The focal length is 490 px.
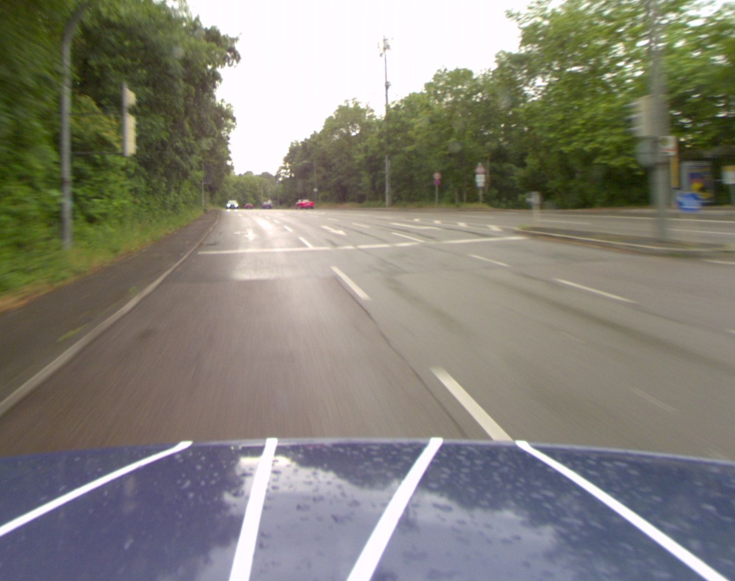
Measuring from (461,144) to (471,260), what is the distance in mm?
31725

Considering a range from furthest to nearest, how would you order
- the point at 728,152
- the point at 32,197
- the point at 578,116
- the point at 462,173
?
the point at 462,173
the point at 578,116
the point at 728,152
the point at 32,197

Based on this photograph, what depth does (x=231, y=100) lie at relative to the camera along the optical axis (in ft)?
131

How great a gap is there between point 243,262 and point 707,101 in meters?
24.0

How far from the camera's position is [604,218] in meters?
19.4

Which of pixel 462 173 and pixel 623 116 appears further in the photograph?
pixel 462 173

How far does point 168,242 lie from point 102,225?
366cm

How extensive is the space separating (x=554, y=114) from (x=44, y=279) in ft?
102

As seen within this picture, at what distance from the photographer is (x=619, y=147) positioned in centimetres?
2881

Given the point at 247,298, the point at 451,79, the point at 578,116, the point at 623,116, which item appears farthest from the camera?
the point at 451,79

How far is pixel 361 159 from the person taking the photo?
179 feet

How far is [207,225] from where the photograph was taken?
22557 millimetres

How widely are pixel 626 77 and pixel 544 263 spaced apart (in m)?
26.1

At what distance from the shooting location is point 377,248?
11.9 meters

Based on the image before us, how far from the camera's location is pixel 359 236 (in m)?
14.2

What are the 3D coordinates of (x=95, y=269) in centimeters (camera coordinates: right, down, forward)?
(-533, -33, 879)

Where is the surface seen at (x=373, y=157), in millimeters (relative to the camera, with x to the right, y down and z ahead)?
(377, -14536, 52834)

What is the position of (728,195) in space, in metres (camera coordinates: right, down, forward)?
(16.81, -4.93, 26.77)

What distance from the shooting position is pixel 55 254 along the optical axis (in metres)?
8.76

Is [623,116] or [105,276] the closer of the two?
[105,276]

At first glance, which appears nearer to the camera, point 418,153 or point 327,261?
point 327,261

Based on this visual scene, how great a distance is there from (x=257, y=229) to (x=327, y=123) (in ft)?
183

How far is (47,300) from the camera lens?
660 cm
